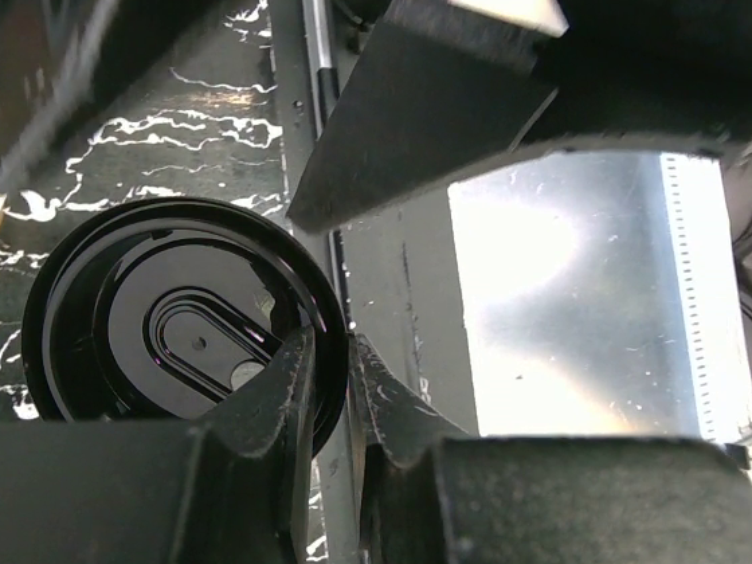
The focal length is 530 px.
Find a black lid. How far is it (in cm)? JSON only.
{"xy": [168, 298], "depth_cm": 15.3}
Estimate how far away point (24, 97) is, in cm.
7.8
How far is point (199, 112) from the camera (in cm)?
40.5
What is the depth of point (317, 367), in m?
0.14
